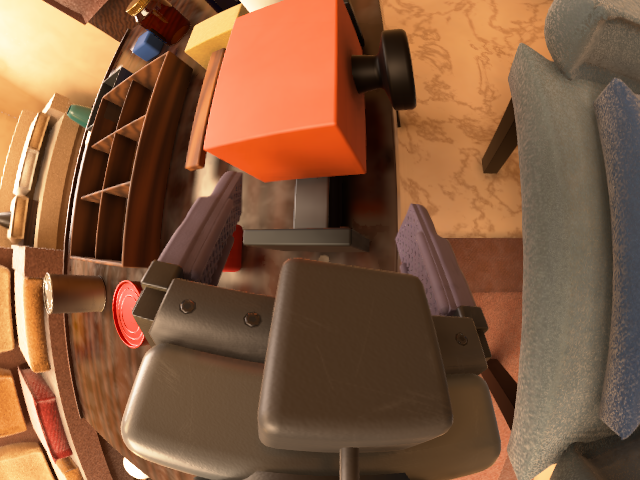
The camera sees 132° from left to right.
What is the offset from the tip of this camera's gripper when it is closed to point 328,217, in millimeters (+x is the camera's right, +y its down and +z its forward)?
(4, 1, 57)

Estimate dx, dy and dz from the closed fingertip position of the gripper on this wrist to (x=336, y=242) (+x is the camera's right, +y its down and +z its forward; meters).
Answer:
(0.008, 0.020, 0.020)

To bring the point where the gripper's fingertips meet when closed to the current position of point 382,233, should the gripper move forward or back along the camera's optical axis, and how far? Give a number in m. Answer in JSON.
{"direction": "forward", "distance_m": 0.080}

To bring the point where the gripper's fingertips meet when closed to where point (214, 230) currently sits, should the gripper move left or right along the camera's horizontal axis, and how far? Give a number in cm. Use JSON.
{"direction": "left", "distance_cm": 4.5}

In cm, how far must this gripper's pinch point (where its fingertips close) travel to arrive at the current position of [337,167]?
5.0

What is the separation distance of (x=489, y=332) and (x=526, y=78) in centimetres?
83.9

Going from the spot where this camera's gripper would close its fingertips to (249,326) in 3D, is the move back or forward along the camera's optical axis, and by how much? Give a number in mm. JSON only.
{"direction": "back", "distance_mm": 92}

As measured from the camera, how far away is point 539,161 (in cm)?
38.9

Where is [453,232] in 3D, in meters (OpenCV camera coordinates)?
(0.502, -0.028, 0.964)

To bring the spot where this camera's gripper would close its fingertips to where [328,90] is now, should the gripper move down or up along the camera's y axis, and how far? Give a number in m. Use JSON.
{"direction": "up", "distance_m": 0.062}

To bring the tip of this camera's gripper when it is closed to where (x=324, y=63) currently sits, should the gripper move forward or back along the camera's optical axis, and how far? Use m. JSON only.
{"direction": "back", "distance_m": 0.019}

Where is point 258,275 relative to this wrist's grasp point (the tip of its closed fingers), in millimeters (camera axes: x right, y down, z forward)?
(-65, 55, 118)

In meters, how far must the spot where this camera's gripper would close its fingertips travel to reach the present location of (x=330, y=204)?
0.062

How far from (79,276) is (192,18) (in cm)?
54.3

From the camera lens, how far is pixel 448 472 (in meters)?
0.043

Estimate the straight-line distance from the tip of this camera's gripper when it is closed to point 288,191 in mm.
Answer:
124

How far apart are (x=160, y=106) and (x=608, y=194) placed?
2.492ft

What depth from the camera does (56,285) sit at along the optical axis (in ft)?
0.961

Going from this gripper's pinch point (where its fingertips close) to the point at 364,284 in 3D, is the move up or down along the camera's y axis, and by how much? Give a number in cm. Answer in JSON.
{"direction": "down", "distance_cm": 2.8}

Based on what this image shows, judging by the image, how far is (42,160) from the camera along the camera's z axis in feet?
5.667
